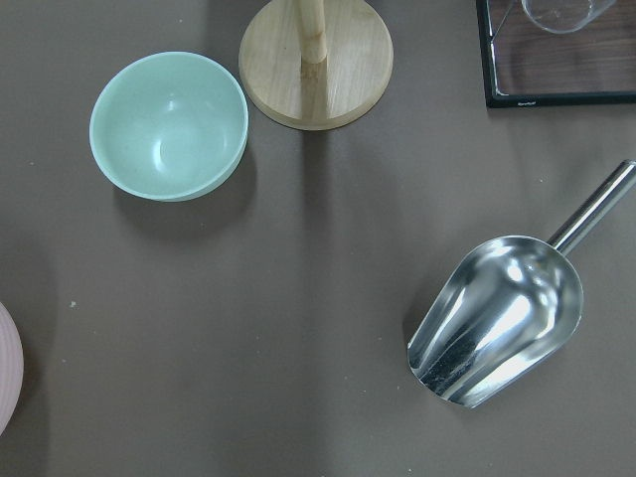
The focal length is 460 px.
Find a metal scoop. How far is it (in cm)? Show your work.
Pixel: (496, 317)
Opposite edges: (501, 237), (572, 333)
Size in the image = √((572 - 501)² + (333 - 237)²) = 119 px
True size ≈ 9.0 cm
Distance = focal length · true size / size in the image = 460 · 9.0 / 119 = 34.8 cm
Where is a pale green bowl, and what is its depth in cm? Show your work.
Pixel: (169, 124)
Opposite edges: (89, 126), (247, 126)
Size in the image = 247 - 89 = 158 px
True size ≈ 13.4 cm
Distance = focal length · true size / size in the image = 460 · 13.4 / 158 = 39.0 cm
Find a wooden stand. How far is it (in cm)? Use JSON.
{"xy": [315, 60], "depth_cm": 43.2}
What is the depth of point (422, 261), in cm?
40.6
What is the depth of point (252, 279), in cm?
41.0
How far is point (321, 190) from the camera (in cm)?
42.4
